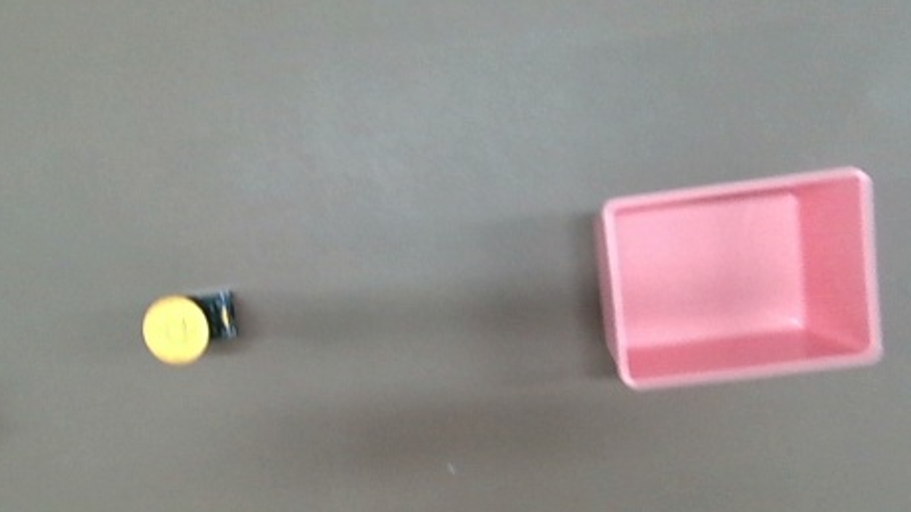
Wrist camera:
**Does the width of the yellow button exceed 3 inches? Yes or no?**
No

**How far off is the pink bin from whoever took this picture? Round it. Reply in plain English.**
I'd estimate 20 inches.

